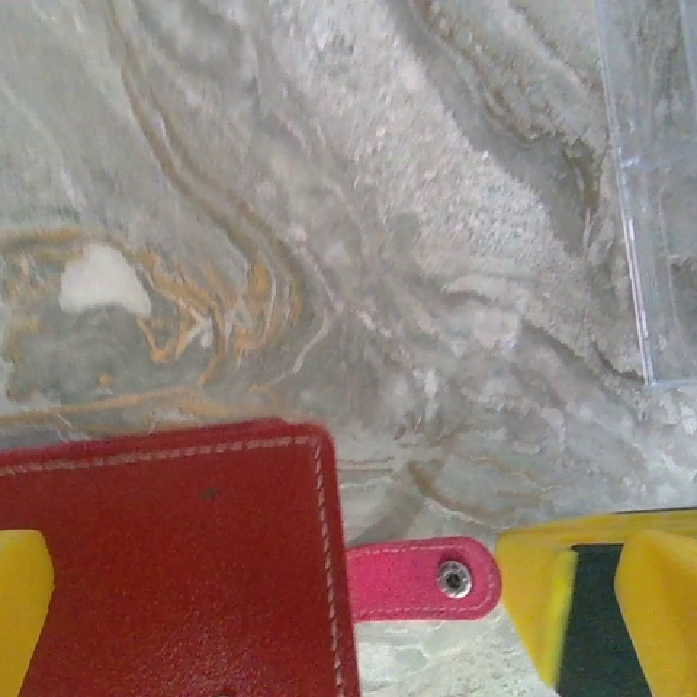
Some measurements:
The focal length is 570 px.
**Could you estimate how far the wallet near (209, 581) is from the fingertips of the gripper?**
0.04 m

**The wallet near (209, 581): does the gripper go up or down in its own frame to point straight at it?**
down

